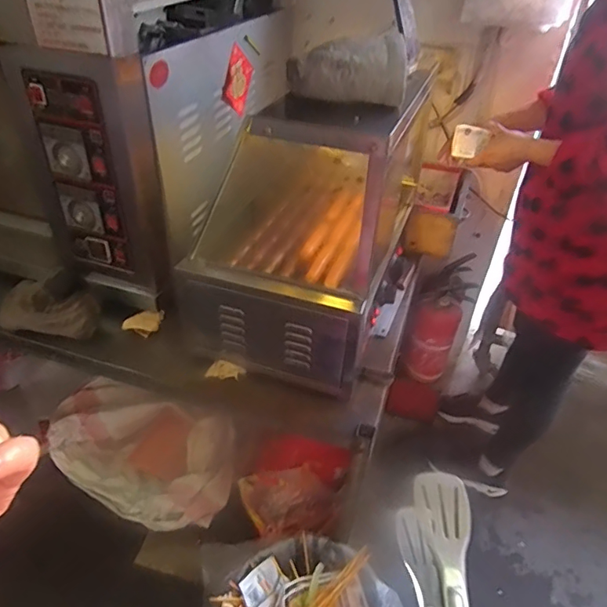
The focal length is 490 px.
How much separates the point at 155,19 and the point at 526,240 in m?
0.991

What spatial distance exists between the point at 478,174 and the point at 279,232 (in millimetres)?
758

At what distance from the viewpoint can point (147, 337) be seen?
1.019 metres

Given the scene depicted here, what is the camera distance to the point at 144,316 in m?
1.025

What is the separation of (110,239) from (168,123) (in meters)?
0.251

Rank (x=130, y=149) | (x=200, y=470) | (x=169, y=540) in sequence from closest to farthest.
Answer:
(x=130, y=149) < (x=200, y=470) < (x=169, y=540)

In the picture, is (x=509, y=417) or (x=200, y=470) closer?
(x=200, y=470)

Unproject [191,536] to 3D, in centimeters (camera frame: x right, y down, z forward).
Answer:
(-30.6, 64.0, 134.7)

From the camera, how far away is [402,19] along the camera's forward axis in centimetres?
91.6

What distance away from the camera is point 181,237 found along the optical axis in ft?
3.424

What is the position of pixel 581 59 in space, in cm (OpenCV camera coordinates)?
(52.2, -45.9, 92.2)

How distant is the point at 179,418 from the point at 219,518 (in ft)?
0.973

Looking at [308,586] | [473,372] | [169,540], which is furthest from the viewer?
[473,372]

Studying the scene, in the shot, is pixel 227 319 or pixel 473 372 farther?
pixel 473 372

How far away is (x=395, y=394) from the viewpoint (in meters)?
1.630

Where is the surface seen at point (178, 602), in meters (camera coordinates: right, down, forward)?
(-0.324, 0.774, 1.270)

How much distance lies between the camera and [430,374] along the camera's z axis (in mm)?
1615

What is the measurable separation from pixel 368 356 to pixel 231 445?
1.411 feet

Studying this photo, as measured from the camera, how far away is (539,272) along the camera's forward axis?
112.6 cm

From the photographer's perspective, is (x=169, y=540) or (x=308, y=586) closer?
(x=308, y=586)

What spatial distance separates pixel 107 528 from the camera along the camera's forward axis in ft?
4.440

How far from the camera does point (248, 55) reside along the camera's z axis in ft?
3.739

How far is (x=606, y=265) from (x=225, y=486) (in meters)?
0.967
